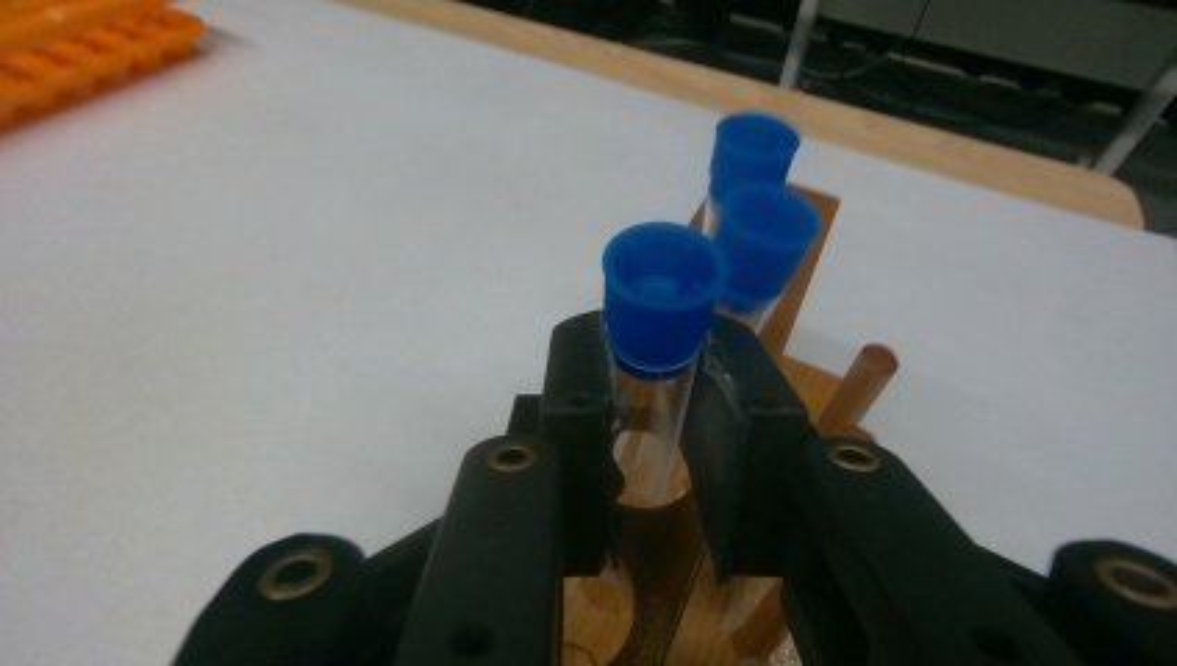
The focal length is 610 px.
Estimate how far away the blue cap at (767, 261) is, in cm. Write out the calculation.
True size ≈ 1.7 cm
Edge pixels: (767, 184), (767, 303)
Size in the image = 303 − 184 = 119 px
Distance from the camera = focal length × true size / size in the image = 610 × 1.7 / 119 = 8.7 cm
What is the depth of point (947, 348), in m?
0.25
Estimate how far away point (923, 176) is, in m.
0.34
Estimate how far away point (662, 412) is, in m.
0.09
